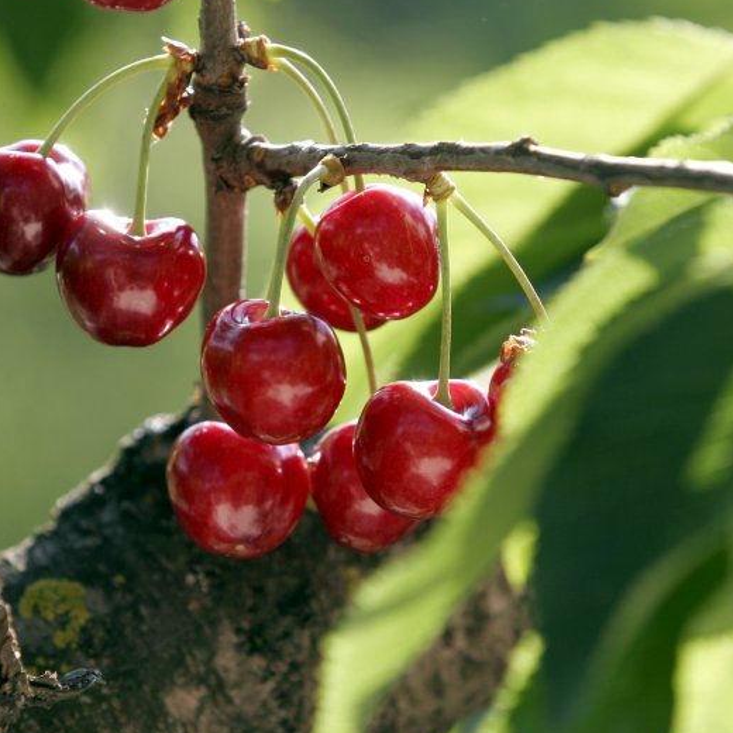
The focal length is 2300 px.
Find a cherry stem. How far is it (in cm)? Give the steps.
Position in the image: (446, 303)
Endpoints: (443, 199), (448, 408)
Size in the image = sqrt((448 - 443)**2 + (408 - 199)**2) = 209 px
Actual size ~ 3.3 cm
Distance from the camera = focal length * actual size / size in the image = 2300 * 3.3 / 209 = 36.3 cm
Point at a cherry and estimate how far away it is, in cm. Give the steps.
Position in the image: (130, 276)
Endpoints: (58, 269), (202, 284)
Size in the image = sqrt((202 - 58)**2 + (284 - 269)**2) = 145 px
Actual size ~ 2.3 cm
Distance from the camera = focal length * actual size / size in the image = 2300 * 2.3 / 145 = 36.5 cm
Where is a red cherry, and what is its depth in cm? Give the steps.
Position in the image: (272, 371)
Endpoints: (209, 324), (331, 416)
Size in the image = sqrt((331 - 209)**2 + (416 - 324)**2) = 153 px
Actual size ~ 2.4 cm
Distance from the camera = focal length * actual size / size in the image = 2300 * 2.4 / 153 = 36.1 cm
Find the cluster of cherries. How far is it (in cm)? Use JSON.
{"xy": [260, 351], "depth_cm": 35.5}
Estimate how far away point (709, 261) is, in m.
0.27
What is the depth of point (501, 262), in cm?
41.3
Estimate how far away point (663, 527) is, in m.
0.26
